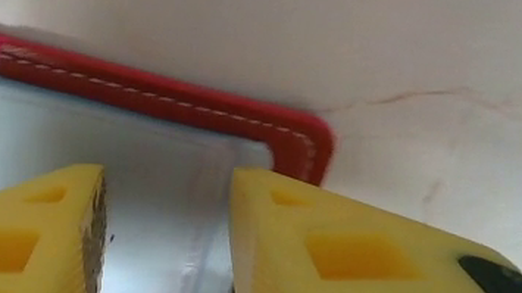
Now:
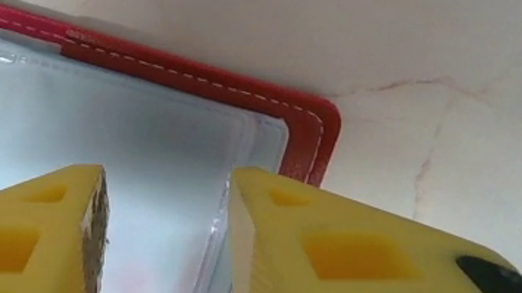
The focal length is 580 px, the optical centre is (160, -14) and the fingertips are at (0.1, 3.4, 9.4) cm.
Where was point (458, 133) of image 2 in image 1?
[474, 150]
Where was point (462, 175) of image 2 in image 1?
[478, 197]
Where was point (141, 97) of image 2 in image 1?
[96, 122]
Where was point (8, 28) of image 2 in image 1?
out of view
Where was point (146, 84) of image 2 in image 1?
[100, 107]
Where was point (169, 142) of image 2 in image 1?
[132, 172]
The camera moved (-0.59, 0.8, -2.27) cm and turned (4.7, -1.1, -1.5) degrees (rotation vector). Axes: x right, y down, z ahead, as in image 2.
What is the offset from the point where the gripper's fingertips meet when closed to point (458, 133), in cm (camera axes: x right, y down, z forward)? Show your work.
Match in image 1: (474, 150)
Lens distortion: small
Without the rotation = (474, 150) rotated by (-4.7, 1.1, 1.5) degrees = (492, 214)
Shift in y = 214 - 133 = 81 px
Pixels from centre = 214 - (-14) = 228 px
Depth = (focal length * move down - pixels from centre * move ahead) / shift = (580 * 0.8 - 228 * (-2.27)) / 81 = (464 - (-517.56)) / 81 = 981.56 / 81 = 12.1 cm
Right of the camera = (x - centre x) * depth / focal length = (458 - 160) * 12.1 / 580 = 6.2 cm
Down from the camera = (y - centre y) * depth / focal length = (133 - (-14)) * 12.1 / 580 = 3.1 cm
Offset = (right, down, depth) - fingertips = (6.2, 3.1, 12.1) - (0.1, 3.4, 9.4) = (6.1, -0.3, 2.7) cm
If I closed now, would that point be between the fingertips? no
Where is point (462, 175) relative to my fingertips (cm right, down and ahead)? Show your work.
Match in image 1: (478, 197)
Lens distortion: small
Without the rotation = (478, 197) rotated by (-4.7, 1.1, 1.5) degrees = (498, 264)
Shift in y = 264 - 175 = 89 px
Pixels from centre = 264 - (-14) = 278 px
Depth = (focal length * move down - pixels from centre * move ahead) / shift = (580 * 0.8 - 278 * (-2.27)) / 89 = (464 - (-631.06)) / 89 = 1095.06 / 89 = 12.3 cm
Right of the camera = (x - centre x) * depth / focal length = (462 - 160) * 12.3 / 580 = 6.4 cm
Down from the camera = (y - centre y) * depth / focal length = (175 - (-14)) * 12.3 / 580 = 4.0 cm
Offset = (right, down, depth) - fingertips = (6.4, 4.0, 12.3) - (0.1, 3.4, 9.4) = (6.3, 0.6, 2.9) cm
If I closed now, would that point be between the fingertips? no
